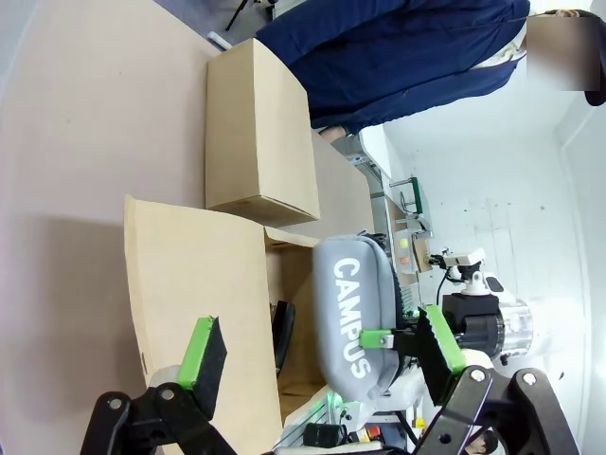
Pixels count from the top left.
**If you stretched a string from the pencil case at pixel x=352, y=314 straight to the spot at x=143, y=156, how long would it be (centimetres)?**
Around 30.0 centimeters.

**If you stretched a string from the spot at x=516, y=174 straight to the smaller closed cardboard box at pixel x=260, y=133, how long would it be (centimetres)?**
Around 360.3 centimeters.

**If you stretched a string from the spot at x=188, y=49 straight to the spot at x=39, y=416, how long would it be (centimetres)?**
Around 47.3 centimeters.

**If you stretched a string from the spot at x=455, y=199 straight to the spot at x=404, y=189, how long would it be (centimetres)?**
Around 96.0 centimeters.

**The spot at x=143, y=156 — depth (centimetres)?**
I'd say 34.0 centimeters.

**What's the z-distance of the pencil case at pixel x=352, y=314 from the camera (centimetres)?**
The camera is 40.1 centimeters from the pencil case at pixel x=352, y=314.

